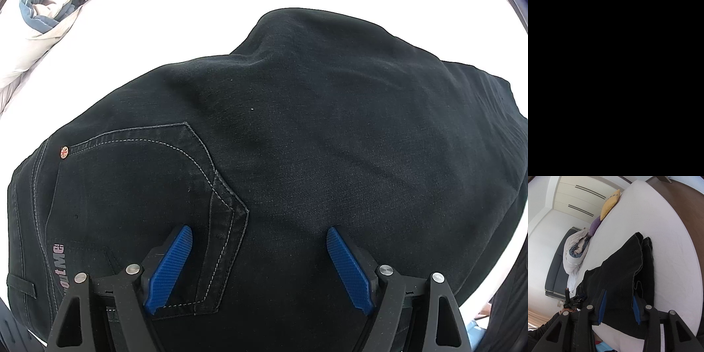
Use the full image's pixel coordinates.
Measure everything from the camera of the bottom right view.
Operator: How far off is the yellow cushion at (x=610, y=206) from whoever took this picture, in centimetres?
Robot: 89.8 cm
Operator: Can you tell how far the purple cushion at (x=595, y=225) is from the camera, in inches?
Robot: 45.8 in
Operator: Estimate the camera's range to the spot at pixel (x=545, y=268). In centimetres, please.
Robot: 148.1 cm
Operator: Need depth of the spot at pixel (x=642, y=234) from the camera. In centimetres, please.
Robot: 23.3 cm
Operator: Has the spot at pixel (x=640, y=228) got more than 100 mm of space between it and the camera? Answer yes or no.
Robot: Yes
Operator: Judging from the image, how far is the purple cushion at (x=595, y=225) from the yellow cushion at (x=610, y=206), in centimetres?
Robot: 38.9 cm
